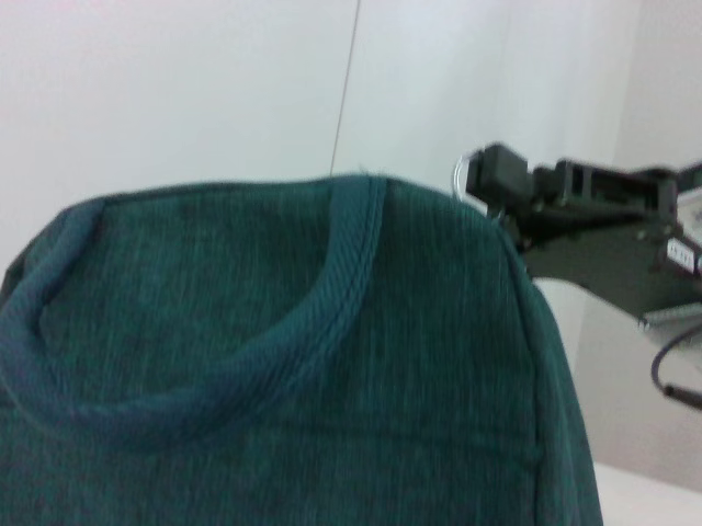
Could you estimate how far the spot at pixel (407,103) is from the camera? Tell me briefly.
Around 79.1 centimetres.
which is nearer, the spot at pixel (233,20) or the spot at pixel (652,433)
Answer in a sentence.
It's the spot at pixel (233,20).
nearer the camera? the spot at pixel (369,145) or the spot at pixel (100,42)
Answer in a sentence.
It looks like the spot at pixel (100,42) is nearer.
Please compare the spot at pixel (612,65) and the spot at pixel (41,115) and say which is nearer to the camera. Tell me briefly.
Should be the spot at pixel (41,115).
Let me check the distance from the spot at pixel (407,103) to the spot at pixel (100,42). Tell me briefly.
~41.4 centimetres
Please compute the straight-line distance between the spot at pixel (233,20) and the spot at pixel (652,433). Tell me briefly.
139.7 centimetres
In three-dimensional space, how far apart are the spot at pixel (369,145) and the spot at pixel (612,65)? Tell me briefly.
Estimated: 95.4 centimetres.
